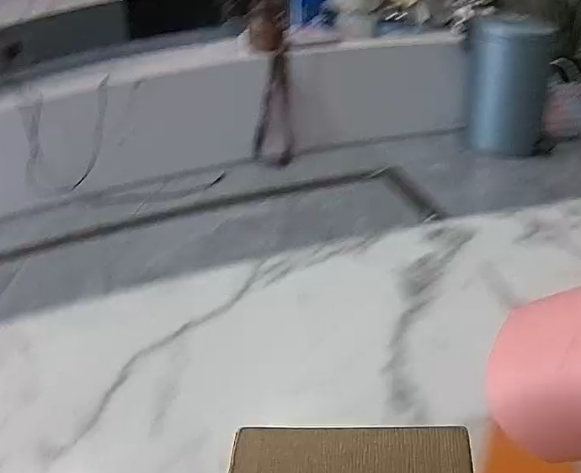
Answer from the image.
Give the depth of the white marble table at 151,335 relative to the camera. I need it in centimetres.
52.1 centimetres.
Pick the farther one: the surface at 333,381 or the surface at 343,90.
The surface at 343,90.
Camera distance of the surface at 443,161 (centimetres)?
178.0 centimetres.
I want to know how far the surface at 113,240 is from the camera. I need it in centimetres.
151.1 centimetres.
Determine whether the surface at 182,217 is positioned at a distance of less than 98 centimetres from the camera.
No.
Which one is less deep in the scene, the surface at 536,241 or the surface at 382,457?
The surface at 382,457.
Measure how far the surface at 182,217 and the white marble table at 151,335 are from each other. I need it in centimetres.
107.7 centimetres.
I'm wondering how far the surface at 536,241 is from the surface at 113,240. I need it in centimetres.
112.9 centimetres.
